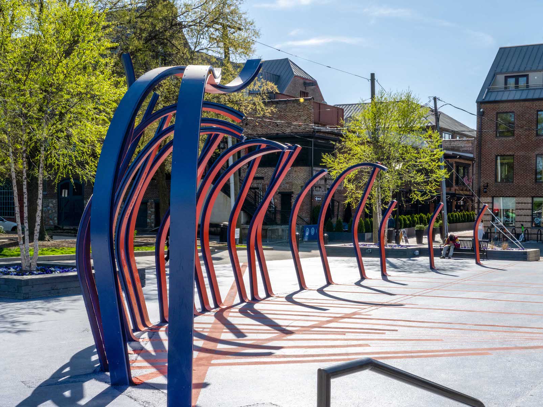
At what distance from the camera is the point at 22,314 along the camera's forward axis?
9.76 meters

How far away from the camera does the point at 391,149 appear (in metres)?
24.4

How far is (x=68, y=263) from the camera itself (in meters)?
15.1

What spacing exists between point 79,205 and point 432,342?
1435 inches

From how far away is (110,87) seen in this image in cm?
1334

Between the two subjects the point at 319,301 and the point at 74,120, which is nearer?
the point at 319,301

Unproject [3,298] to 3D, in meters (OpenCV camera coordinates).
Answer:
(-5.30, 1.89, 11.38)

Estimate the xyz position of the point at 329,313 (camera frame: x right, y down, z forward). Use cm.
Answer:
(100, 192, 1004)

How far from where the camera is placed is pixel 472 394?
5.72 m

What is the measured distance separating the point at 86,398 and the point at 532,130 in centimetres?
3456

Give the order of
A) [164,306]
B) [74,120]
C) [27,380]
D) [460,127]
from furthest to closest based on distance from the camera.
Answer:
1. [460,127]
2. [74,120]
3. [164,306]
4. [27,380]

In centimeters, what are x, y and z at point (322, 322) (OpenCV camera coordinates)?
(82, 191, 930)

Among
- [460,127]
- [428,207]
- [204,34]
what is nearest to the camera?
[204,34]

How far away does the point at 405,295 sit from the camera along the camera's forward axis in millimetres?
12103

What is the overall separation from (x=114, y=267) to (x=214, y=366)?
69.6 inches

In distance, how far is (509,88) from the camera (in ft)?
118

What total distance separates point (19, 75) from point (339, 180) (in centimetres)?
745

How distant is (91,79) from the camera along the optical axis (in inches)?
494

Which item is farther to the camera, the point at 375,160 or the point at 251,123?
the point at 251,123

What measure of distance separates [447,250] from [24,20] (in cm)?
1616

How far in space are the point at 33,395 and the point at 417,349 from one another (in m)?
4.60

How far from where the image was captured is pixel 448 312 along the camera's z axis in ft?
33.4

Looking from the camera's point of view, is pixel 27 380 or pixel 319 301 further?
pixel 319 301
